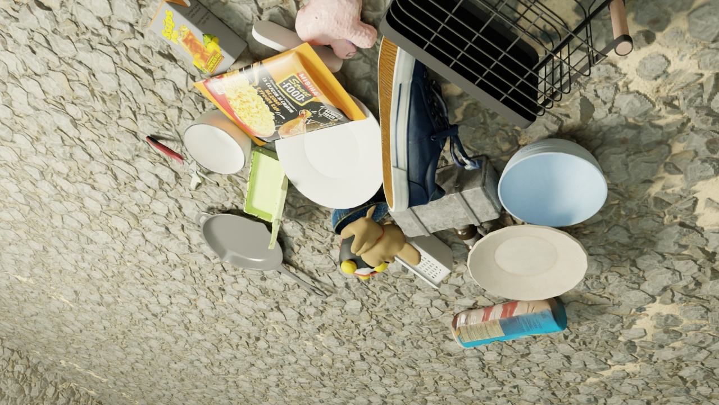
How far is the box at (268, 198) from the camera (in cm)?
99.1
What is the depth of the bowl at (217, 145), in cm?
90.3
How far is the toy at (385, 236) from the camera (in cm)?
91.0
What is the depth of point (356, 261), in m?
0.970
